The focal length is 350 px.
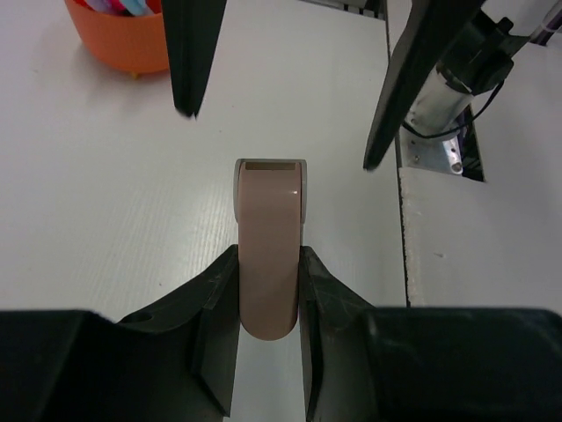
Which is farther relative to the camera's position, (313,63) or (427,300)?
(313,63)

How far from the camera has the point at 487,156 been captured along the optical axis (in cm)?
49.9

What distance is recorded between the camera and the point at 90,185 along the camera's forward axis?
1.228 ft

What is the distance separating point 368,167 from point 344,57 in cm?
47.7

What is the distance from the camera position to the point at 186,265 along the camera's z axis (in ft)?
1.156

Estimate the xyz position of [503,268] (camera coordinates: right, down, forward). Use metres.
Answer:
(0.273, 0.070, 0.415)

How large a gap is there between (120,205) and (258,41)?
33.0cm

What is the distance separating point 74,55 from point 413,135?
0.475 meters

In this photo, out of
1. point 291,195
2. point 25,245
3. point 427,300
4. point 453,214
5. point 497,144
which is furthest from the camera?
point 497,144

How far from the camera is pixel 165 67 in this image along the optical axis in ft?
1.467

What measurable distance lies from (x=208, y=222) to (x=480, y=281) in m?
0.325

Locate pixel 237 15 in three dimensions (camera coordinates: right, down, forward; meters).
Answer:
(-0.070, -0.312, 0.550)

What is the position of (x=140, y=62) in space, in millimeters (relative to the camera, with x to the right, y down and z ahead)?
(-174, -182, 424)

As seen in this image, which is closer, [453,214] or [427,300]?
[427,300]

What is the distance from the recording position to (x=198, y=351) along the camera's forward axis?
0.071 metres

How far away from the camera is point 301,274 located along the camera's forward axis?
11.7cm

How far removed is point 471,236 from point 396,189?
0.362ft

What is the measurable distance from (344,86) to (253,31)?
169mm

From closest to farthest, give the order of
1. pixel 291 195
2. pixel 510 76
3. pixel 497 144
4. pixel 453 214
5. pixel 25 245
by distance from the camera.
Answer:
pixel 291 195, pixel 25 245, pixel 453 214, pixel 497 144, pixel 510 76

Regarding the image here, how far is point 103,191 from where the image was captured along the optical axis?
1.227ft

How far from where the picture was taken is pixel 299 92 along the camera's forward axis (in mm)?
496

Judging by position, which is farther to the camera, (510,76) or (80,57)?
(510,76)

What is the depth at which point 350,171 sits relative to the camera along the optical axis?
0.445 m
